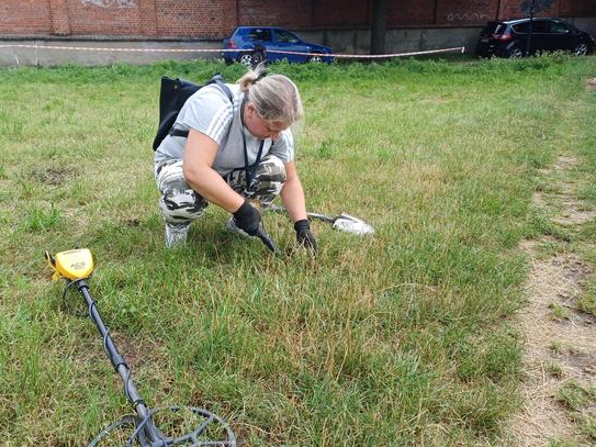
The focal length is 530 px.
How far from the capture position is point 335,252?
3.27 metres

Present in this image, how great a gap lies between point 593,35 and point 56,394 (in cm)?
2982

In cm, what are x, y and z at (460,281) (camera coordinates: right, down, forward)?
(90, 32, 299)

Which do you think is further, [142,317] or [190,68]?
[190,68]

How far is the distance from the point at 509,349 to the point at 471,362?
0.23 meters

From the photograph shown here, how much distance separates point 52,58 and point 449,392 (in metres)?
19.4

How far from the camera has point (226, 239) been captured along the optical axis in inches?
137

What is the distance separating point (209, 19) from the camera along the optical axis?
19972 mm

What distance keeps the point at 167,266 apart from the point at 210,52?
18310 millimetres

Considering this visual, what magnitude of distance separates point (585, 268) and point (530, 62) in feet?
43.7

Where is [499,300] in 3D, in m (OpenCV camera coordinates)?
(1.04, 0.40, 2.78)

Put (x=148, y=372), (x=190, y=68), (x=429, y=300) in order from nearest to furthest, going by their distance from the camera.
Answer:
(x=148, y=372) < (x=429, y=300) < (x=190, y=68)

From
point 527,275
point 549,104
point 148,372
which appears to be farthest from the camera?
point 549,104

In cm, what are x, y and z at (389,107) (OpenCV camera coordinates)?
(160, -205, 956)

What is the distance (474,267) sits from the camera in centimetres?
318

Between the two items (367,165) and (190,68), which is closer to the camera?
(367,165)

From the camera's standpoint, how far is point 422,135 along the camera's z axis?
276 inches

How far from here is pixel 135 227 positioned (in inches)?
148

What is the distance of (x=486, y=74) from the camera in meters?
14.1

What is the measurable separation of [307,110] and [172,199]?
640cm

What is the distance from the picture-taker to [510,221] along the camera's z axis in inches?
158

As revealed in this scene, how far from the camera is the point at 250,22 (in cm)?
2051

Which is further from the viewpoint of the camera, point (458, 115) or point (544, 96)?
point (544, 96)
